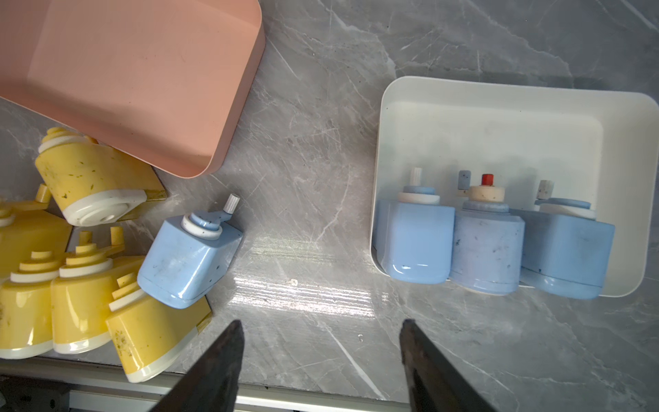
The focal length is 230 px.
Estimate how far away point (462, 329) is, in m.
0.276
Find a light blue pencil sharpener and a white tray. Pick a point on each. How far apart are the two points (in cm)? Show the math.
Light blue pencil sharpener: pixel (568, 242), depth: about 18.7 cm
White tray: pixel (580, 139), depth: about 26.3 cm
Offset in the image plane: about 13.5 cm
Depth offset = 26.3 - 18.7 = 7.6 cm
Total distance = sqrt(offset in the image plane^2 + depth offset^2) = sqrt(13.5^2 + 7.6^2) = 15.5 cm
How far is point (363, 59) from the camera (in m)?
0.268
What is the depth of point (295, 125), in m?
0.272
